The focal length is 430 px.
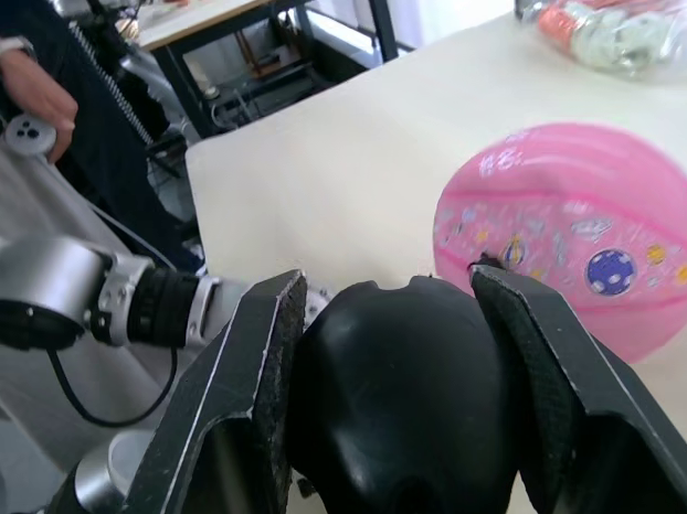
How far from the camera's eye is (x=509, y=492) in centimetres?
6.6

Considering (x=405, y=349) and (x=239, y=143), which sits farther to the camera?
(x=239, y=143)

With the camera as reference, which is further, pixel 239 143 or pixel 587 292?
pixel 239 143

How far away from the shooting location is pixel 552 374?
0.209 feet

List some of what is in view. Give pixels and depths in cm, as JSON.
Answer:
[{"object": "black handle", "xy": [401, 400], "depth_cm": 6.7}, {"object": "ball", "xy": [578, 246], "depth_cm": 26.4}]

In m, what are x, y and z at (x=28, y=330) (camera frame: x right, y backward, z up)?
(-0.211, -0.290, -0.049)

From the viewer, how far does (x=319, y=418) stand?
0.070 meters

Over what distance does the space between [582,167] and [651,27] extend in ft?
1.339

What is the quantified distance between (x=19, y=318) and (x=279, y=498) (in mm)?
300

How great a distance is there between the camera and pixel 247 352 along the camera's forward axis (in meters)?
0.067

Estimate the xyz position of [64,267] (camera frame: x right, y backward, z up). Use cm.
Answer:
(-19.6, -30.4, -0.7)

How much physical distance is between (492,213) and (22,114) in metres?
0.710

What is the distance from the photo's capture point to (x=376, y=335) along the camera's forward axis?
74mm

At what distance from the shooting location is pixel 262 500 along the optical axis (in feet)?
0.209

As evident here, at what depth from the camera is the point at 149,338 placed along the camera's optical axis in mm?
315

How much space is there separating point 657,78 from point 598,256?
0.425 m

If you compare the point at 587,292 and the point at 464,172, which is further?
the point at 464,172

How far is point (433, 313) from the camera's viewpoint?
0.077m
